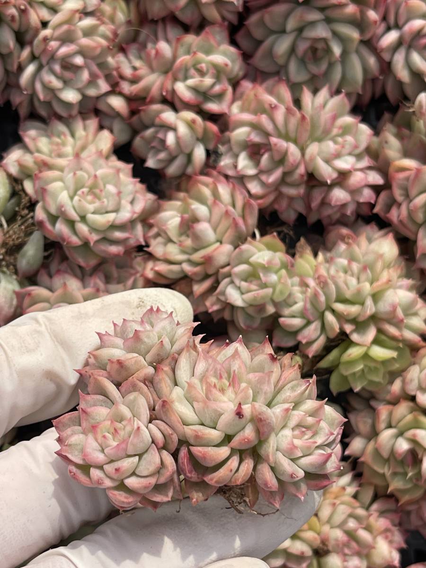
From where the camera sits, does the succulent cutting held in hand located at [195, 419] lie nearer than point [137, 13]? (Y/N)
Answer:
Y.
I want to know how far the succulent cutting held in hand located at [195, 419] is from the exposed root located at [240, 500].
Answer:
3.2 cm.
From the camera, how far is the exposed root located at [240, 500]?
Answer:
28.0 cm.
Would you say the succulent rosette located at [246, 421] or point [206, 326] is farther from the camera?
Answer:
Point [206, 326].
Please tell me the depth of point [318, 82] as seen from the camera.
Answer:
34.6 cm.
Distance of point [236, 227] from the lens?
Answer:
32.3 cm.
